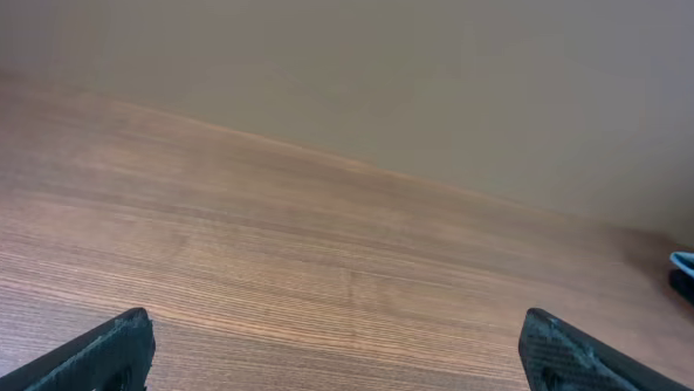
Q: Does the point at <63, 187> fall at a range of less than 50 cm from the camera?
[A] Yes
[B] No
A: [A] Yes
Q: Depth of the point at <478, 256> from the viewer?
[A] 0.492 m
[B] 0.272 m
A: [A] 0.492 m
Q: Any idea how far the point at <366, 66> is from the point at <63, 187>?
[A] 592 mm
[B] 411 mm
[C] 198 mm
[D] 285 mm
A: [B] 411 mm
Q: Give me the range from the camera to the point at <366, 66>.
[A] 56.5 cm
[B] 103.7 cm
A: [A] 56.5 cm
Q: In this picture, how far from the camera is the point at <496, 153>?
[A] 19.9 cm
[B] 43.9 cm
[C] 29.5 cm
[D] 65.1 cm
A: [D] 65.1 cm
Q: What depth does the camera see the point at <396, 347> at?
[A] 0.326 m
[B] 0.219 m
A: [A] 0.326 m
